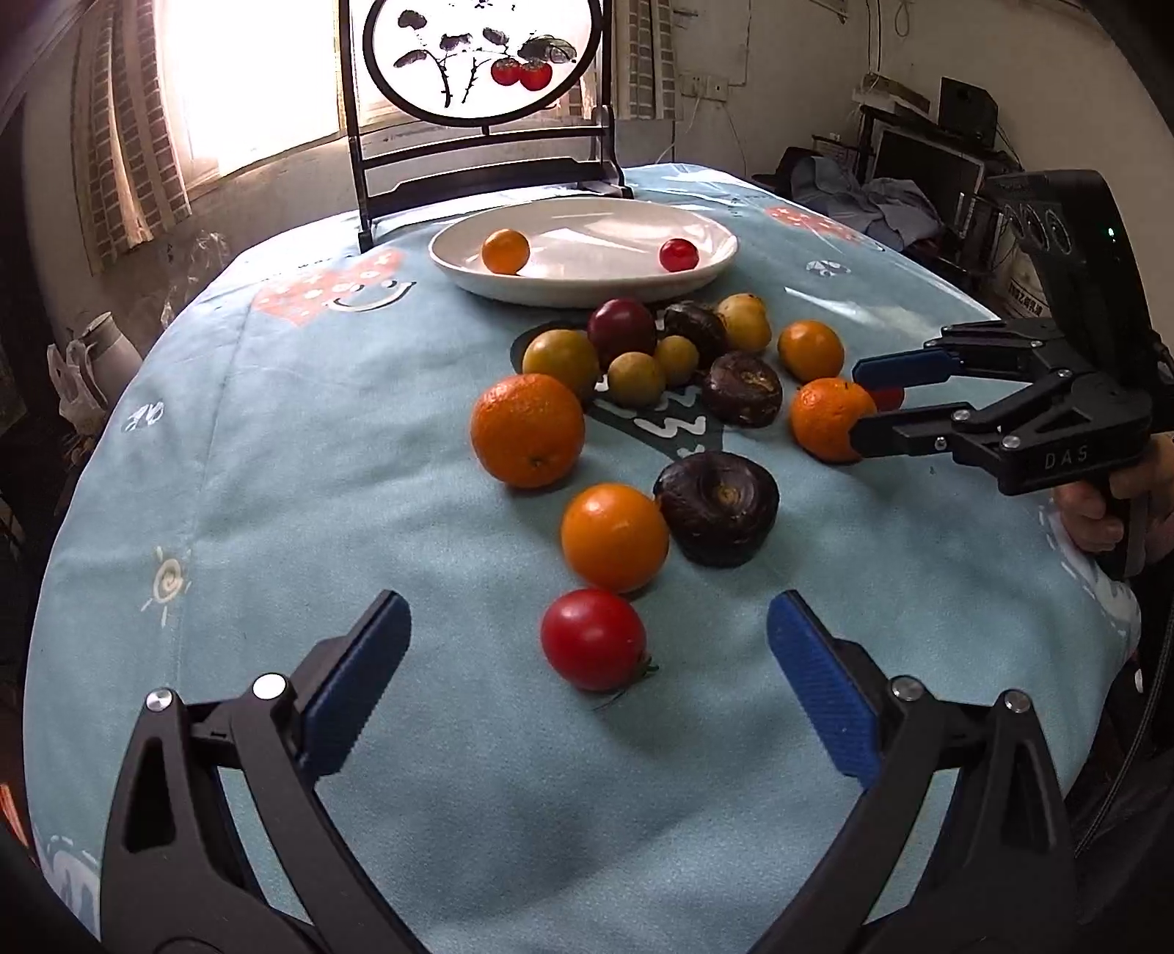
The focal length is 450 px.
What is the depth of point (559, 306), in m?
0.279
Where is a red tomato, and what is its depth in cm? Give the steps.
Location: (593, 638)
Edge pixels: (548, 664), (640, 618)
Apparent span = sqrt((640 - 548)^2 + (664 - 618)^2) = 103 px
Actual span ≈ 2.9 cm
Depth = focal length * actual span / apparent span = 450 * 2.9 / 103 = 12.7 cm
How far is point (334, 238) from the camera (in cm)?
48.5
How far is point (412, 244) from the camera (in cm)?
40.4
